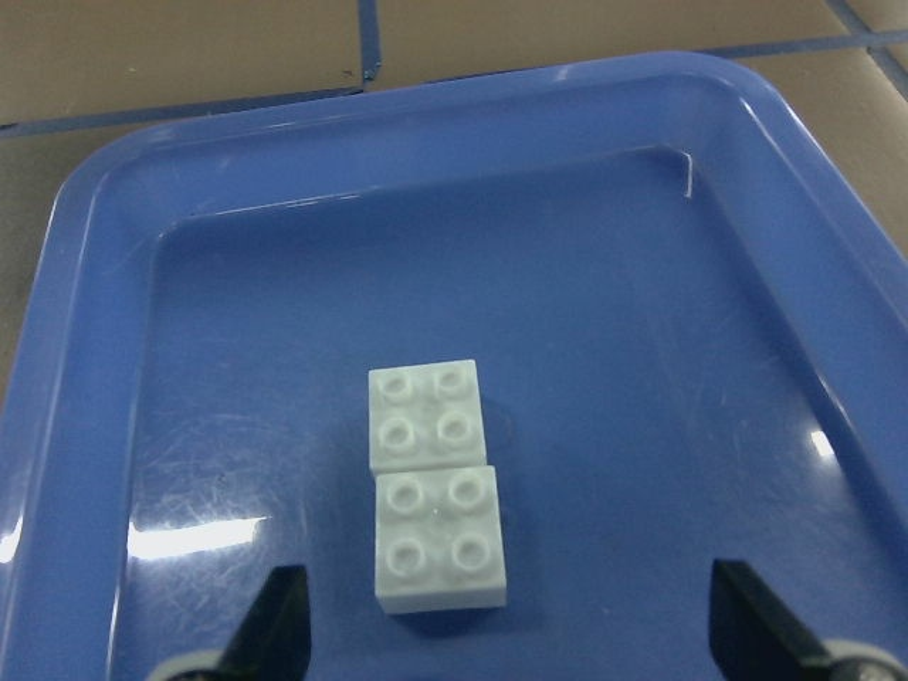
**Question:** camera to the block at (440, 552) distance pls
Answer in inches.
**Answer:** about 6.5 inches

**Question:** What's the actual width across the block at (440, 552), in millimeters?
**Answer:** about 32 millimeters

